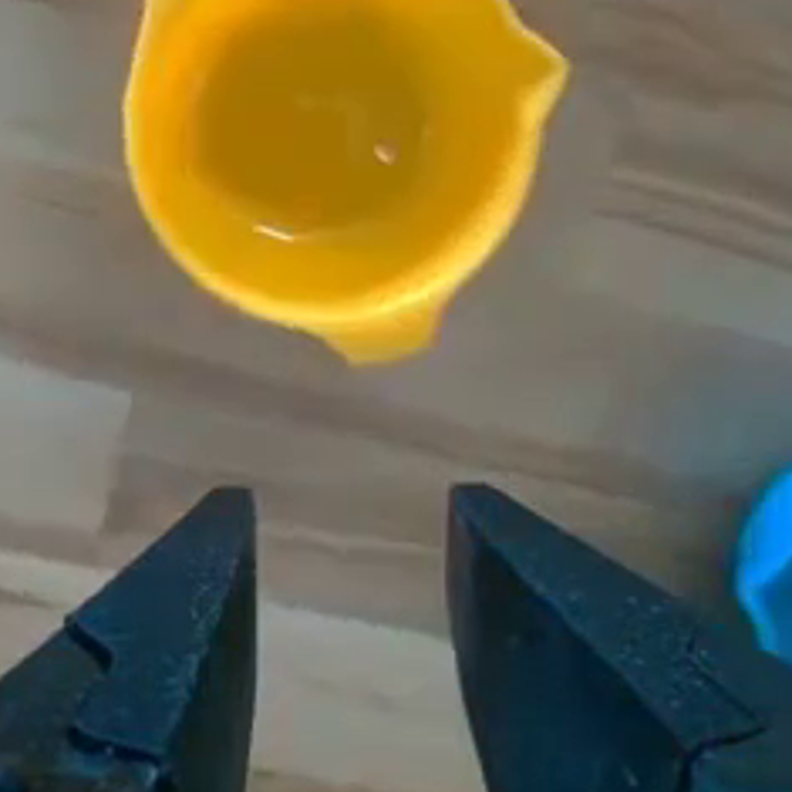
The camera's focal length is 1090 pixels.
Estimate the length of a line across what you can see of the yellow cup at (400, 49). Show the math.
Real size ~ 7.2 cm
Edges: (138, 43), (562, 54)
Size in pixels = sqrt((562 - 138)**2 + (54 - 43)**2) = 424 px
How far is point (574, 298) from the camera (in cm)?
24.2
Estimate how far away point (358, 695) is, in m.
0.27
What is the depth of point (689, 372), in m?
0.25
